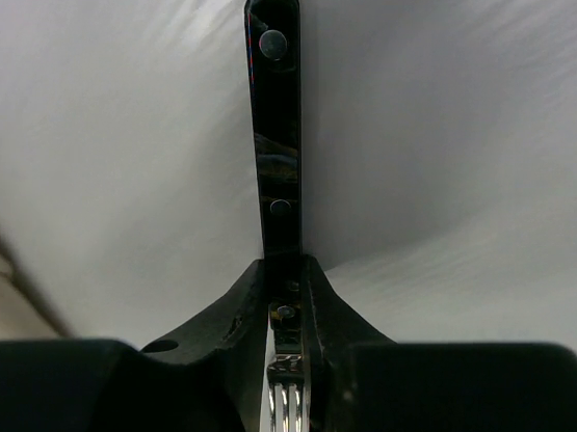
Which is closer to where the photo was taken from, pixel (184, 286) or pixel (323, 4)?
Answer:
Pixel (323, 4)
distance pixel (323, 4) and pixel (360, 326)
Roughly is fine.
Answer:
71 mm
Pixel (149, 56) and pixel (244, 278): distance? Roughly is fine.
Answer:
66 mm
Let me know the depth of pixel (481, 311). Roughly is fine.
Answer:
145 mm
Estimate the camera's range to pixel (149, 56). Roughly is fine.
Answer:
109 mm
Compute the norm of the vector from pixel (520, 280) to pixel (481, 311). Roughly is fine.
Answer:
20 mm
